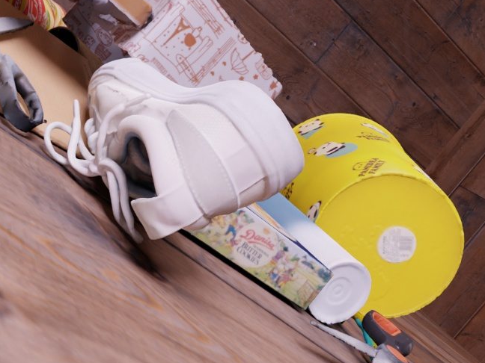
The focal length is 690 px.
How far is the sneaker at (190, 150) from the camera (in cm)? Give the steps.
Opposite edges: (46, 149), (301, 150)
Actual span across the line of sight ~ 15.8 cm
Apparent span = sqrt((301 - 46)**2 + (150 - 149)**2) = 255 px
Distance from the camera = focal length * actual span / apparent span = 690 * 15.8 / 255 = 42.8 cm
